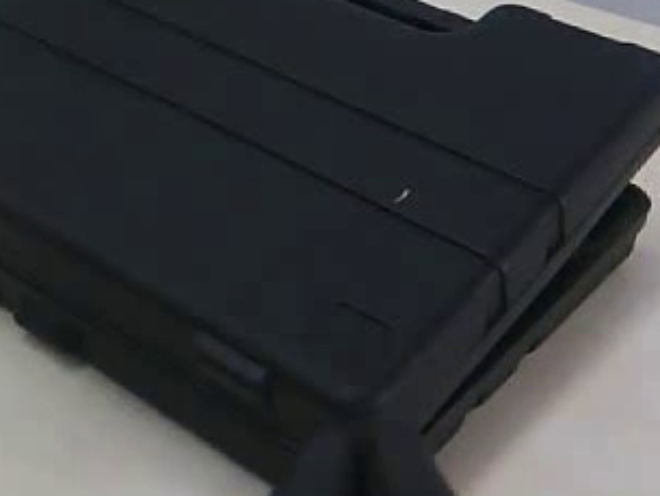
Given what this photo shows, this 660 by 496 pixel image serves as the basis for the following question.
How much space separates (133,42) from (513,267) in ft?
0.591

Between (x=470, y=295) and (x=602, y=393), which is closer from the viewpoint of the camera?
(x=470, y=295)

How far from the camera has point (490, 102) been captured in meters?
0.394

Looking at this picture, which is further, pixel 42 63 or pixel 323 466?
pixel 42 63

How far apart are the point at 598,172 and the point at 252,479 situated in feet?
0.520

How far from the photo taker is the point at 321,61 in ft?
1.352

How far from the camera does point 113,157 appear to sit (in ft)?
1.212

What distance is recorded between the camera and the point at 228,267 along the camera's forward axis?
0.332 meters

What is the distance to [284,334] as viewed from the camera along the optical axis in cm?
31.1

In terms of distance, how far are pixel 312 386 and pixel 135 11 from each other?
208mm

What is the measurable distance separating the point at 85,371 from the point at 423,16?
20.4cm

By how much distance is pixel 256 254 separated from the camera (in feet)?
1.101

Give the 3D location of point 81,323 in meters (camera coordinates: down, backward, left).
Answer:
(0.025, -0.356, 0.083)

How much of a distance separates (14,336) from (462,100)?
0.605 feet

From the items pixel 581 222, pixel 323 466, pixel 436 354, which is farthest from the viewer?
pixel 581 222

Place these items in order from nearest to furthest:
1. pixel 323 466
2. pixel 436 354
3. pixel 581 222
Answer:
pixel 323 466 → pixel 436 354 → pixel 581 222

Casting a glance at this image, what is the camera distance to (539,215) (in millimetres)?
350

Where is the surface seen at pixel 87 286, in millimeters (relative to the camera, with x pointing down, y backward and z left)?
(13, -346, 79)

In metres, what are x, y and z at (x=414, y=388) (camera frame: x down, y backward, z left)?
(0.041, -0.308, -0.024)

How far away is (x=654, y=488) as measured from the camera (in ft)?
1.150

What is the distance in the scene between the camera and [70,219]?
34.7cm

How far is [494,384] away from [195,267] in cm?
11.3
